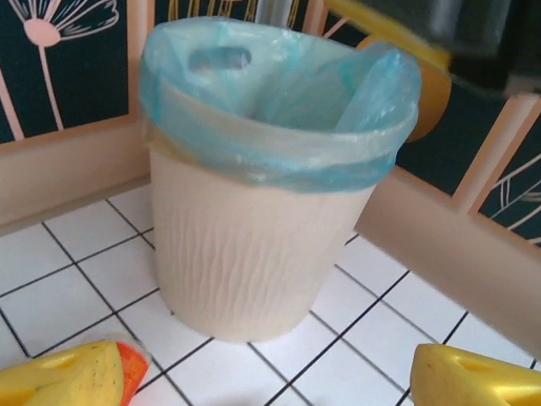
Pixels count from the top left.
Quick one: depth of the unreadable orange scrap located at (131, 362)?
around 0.390 m
Out of point (429, 207) and point (249, 129), which is closer in?
point (249, 129)
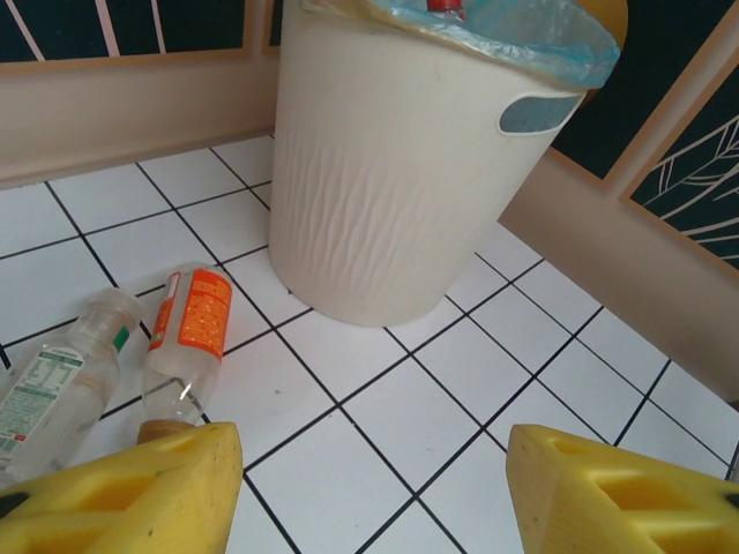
Quick one: depth of point (135, 54)?
around 0.521 m
Out of the green-label bottle located at (58, 387) and the orange-label bottle located at (191, 329), which is closer in?
the green-label bottle
